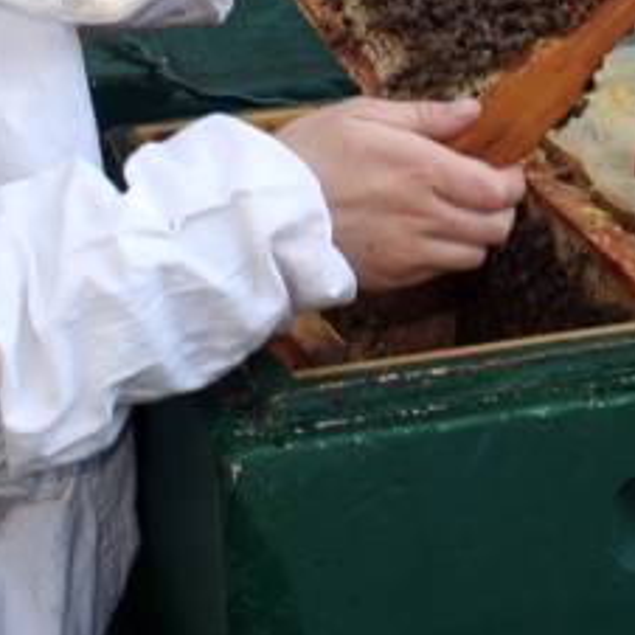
Input: Compute the depth of the cuff of sleeve at pixel (248, 203) in camera coordinates.
Output: 1.78 meters
Input: is the spot at (591, 422) closer than 3.2 meters to the camera
Output: yes
Input: What's the range from the camera to the spot at (611, 380)?
Output: 1.79 meters
